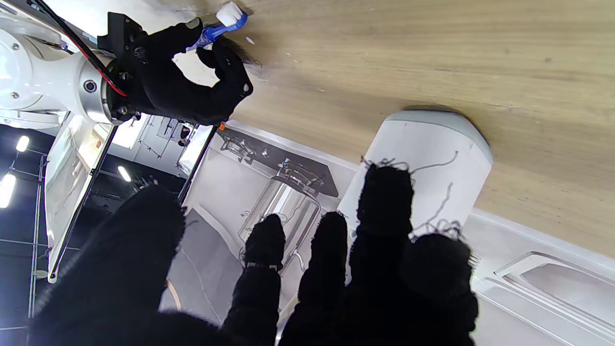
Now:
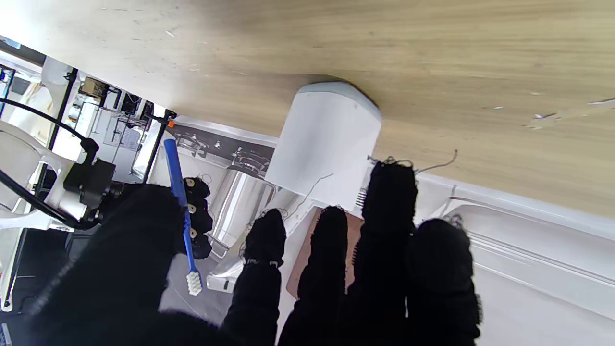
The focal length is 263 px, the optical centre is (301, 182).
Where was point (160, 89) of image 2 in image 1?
hidden
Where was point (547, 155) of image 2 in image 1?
out of view
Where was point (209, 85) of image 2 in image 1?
[274, 96]
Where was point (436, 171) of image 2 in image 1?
[521, 219]
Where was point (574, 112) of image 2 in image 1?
out of view
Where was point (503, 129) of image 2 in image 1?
out of view
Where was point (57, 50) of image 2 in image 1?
hidden
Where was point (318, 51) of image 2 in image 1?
[440, 75]
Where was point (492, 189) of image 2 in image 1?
[593, 252]
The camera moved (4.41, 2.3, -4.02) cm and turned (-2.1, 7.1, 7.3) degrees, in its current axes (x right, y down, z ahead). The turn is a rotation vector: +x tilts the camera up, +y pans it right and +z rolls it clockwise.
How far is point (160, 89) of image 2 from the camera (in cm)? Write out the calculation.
In image 1: hidden, so can't triangulate
Depth by eye ≈ 64.6 cm
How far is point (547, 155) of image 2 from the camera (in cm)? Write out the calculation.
In image 1: out of view, so can't triangulate
Depth by eye ≈ 25.8 cm
